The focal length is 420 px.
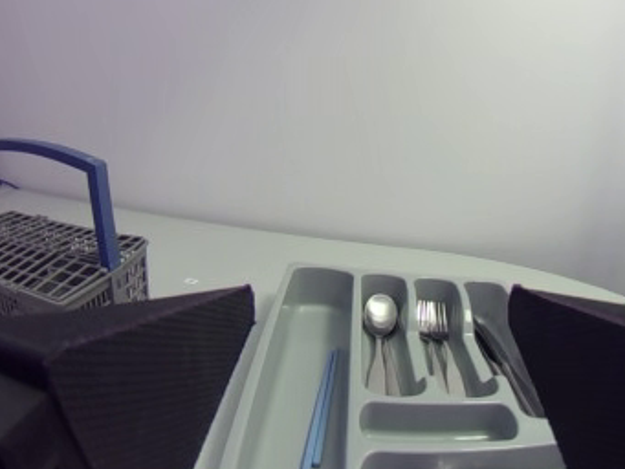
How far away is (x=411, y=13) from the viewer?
26.41 inches

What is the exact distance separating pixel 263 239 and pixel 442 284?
1.242ft

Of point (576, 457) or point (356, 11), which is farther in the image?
point (356, 11)

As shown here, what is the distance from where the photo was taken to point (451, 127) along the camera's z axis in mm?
727

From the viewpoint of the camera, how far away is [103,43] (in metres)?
0.77

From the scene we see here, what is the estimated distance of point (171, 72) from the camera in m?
0.77

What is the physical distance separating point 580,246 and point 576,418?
86.4 centimetres

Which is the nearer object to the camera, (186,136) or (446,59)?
(446,59)

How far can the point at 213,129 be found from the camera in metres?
0.80

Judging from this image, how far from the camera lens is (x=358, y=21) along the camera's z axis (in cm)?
69.1

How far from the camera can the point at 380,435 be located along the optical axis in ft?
1.00

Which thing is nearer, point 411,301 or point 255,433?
point 255,433

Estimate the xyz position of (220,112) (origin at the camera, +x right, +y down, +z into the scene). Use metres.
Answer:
(-0.186, -0.233, 0.784)

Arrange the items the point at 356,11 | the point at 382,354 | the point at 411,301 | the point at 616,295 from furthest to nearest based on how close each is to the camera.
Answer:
the point at 356,11, the point at 616,295, the point at 411,301, the point at 382,354

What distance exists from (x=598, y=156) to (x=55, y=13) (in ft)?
4.19

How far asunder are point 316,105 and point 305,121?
38 mm

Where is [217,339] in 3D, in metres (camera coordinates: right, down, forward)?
(-0.021, 0.023, 0.087)

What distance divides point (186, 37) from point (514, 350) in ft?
2.58

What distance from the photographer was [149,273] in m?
0.59

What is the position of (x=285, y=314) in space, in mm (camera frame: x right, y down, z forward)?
(-31, 87, 451)

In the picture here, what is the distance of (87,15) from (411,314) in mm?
910

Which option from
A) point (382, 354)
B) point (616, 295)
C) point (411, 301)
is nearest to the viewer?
point (382, 354)

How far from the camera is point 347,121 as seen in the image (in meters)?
0.75
